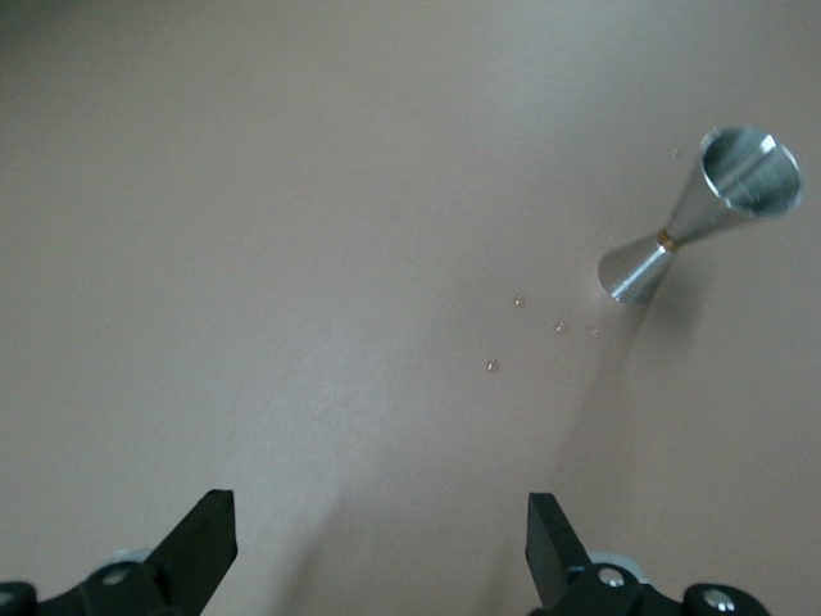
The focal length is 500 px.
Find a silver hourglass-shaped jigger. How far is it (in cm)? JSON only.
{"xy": [699, 217], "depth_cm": 23.9}
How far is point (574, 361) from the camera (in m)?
0.299
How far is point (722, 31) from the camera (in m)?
0.424
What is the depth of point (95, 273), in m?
0.287
